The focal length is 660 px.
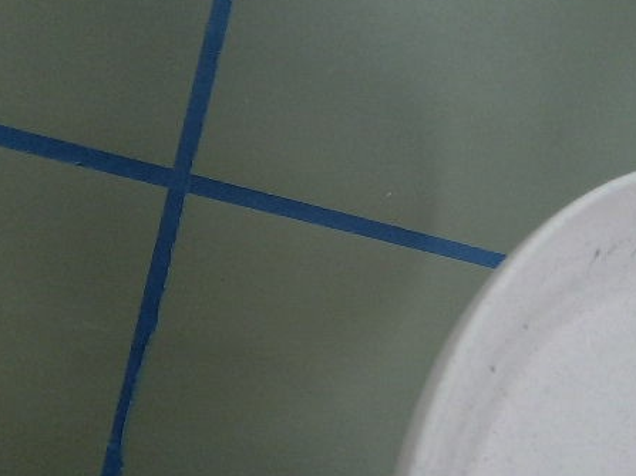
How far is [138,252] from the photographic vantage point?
1.089 feet

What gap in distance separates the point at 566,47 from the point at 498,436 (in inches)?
12.30

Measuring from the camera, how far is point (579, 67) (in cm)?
42.3

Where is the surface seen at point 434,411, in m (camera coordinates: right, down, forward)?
(0.029, 0.043, 0.162)

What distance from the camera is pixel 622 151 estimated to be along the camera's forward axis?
0.434m

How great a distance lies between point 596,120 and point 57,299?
0.341 meters

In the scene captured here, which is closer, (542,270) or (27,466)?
(542,270)

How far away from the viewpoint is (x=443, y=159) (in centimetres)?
38.9

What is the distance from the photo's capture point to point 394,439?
14.79 inches

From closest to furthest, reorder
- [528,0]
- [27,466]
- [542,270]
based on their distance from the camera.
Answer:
1. [542,270]
2. [27,466]
3. [528,0]

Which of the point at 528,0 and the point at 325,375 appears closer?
the point at 325,375

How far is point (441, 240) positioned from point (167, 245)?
15.7cm

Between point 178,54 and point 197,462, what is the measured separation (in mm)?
209

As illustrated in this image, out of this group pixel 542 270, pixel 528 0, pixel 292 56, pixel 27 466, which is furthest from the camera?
pixel 528 0

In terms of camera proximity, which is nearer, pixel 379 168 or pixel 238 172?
pixel 238 172

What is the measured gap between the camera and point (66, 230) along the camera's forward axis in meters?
0.322

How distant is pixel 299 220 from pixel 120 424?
0.138 m

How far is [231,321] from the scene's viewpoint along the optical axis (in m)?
0.346

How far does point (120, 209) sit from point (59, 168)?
0.111 feet

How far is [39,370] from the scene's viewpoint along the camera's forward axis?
1.039ft

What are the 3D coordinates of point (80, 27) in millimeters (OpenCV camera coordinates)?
(-115, -102, 326)

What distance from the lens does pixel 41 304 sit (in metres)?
0.318

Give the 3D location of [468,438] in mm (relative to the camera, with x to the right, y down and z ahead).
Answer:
(42, 56, 182)
